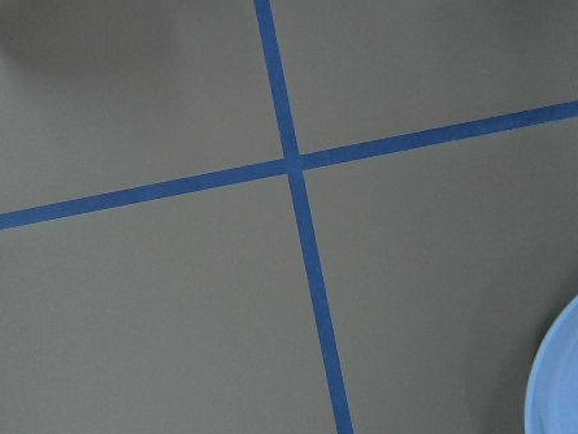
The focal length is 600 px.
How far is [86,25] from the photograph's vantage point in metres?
0.382

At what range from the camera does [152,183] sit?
382 millimetres

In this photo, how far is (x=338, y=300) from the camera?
15.08 inches

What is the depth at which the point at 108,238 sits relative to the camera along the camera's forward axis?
382 mm

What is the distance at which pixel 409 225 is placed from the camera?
38.4cm

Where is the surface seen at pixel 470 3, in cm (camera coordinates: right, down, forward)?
(11.4, -13.4, 38.5)

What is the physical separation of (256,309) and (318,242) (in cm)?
5.8

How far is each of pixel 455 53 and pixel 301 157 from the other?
0.379 ft

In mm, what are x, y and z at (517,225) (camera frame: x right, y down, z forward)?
(142, 5, 384)

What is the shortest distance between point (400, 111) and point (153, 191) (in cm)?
16.4

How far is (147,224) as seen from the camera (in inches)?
15.05

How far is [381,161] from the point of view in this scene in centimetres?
38.4

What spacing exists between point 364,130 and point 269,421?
193 millimetres

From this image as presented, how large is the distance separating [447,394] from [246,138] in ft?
0.670

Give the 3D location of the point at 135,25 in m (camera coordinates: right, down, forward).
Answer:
(-0.098, -0.123, 0.383)

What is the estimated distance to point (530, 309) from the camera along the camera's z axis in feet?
1.262

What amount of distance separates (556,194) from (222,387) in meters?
0.241

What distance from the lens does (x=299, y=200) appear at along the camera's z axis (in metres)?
0.383
